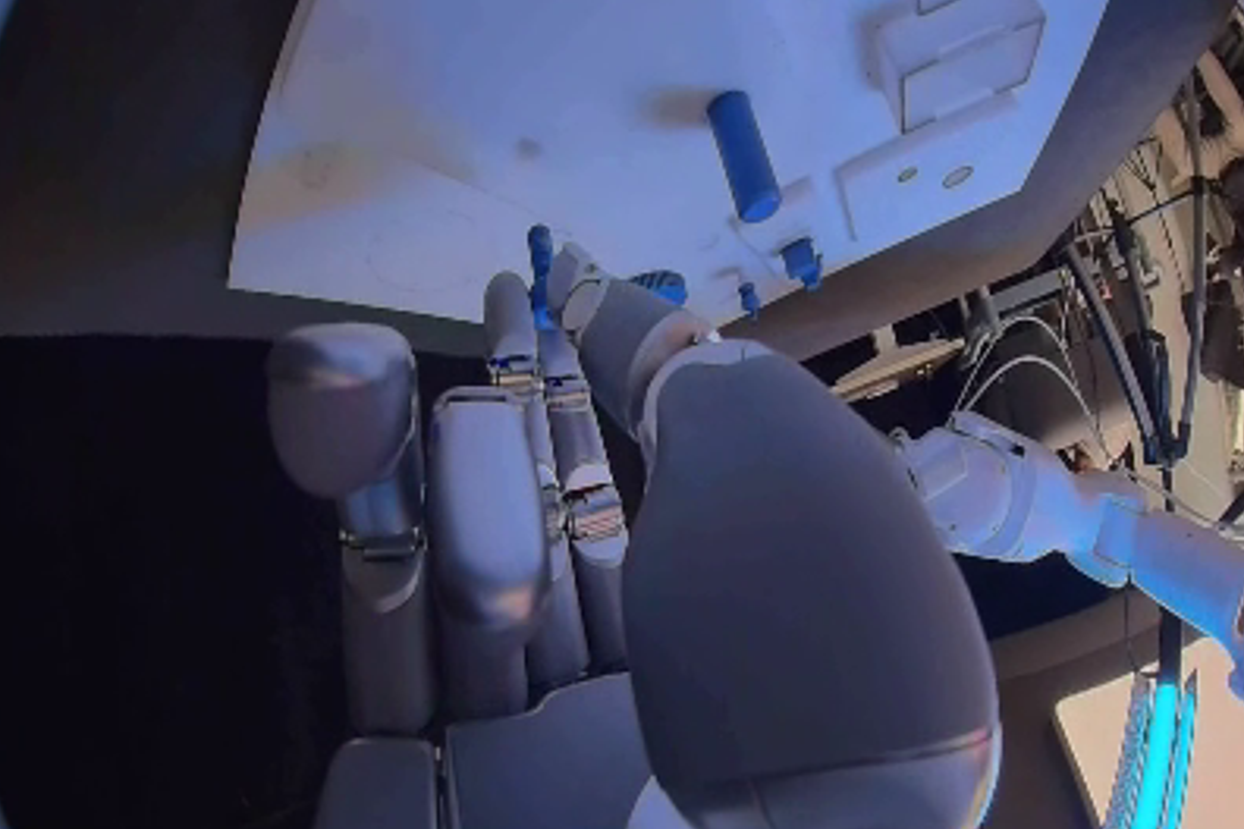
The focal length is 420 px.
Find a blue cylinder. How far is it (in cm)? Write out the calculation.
Location: (749, 171)
Edges: (724, 96), (765, 219)
Apparent span = √((765 - 724)² + (219 - 96)²) = 130 px
Real span ≈ 4.1 cm
Distance = focal length × real span / apparent span = 420 × 4.1 / 130 = 13.2 cm
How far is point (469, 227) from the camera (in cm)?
17.3
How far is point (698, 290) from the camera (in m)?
0.32
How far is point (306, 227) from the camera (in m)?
0.13
